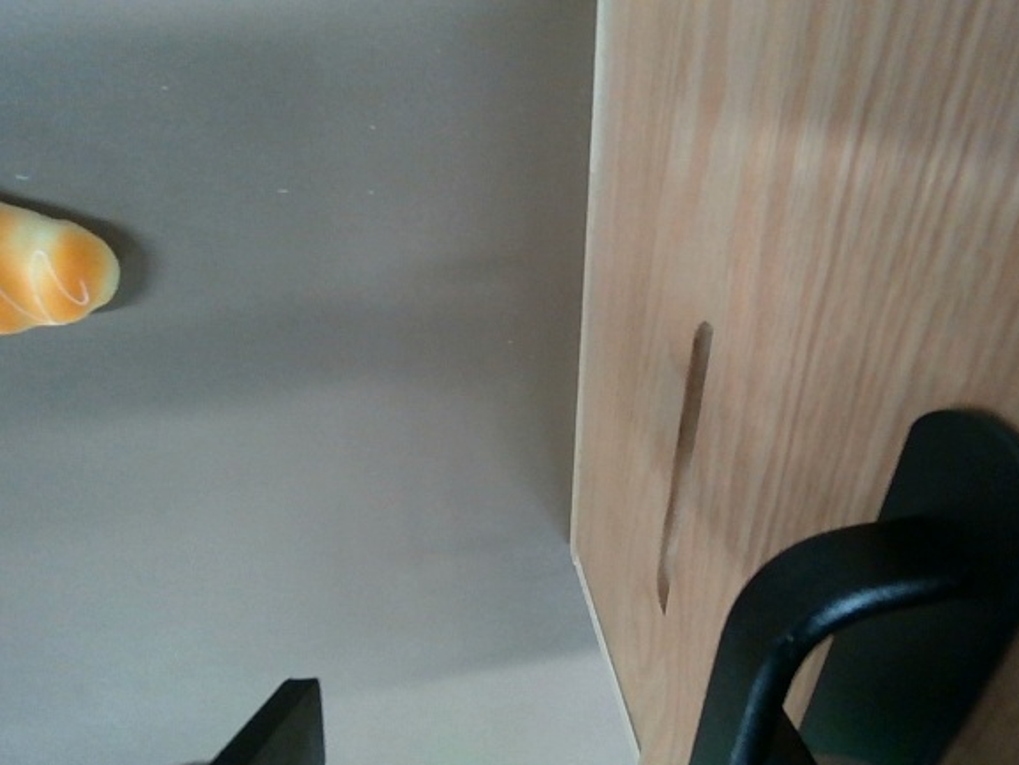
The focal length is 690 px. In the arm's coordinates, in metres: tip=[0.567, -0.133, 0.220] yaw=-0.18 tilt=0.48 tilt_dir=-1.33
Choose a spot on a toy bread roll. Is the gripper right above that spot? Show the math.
Toy bread roll: pixel (60, 272)
Where the gripper would land: (448, 295)
Offset right in the picture ≈ -0.152 m
Offset up in the picture ≈ 0.036 m
Picture right, in the arm's axes = (cos(yaw), sin(yaw)) = (cos(-0.18), sin(-0.18)) = (0.984, -0.179)
Picture up, in the arm's axes = (-sin(yaw), cos(yaw)) = (0.179, 0.984)
Move = offset right · picture right + offset up · picture up = -0.152 · (0.984, -0.179) + 0.036 · (0.179, 0.984) = (-0.143, 0.063) m
Target = tip + move = (0.567, -0.133) + (-0.143, 0.063) = (0.424, -0.070) m
Distance to move = √((-0.143)² + 0.063²) = 0.156 m
Lined up (within 0.02 m)? 0.156 ≥ 0.02, so no
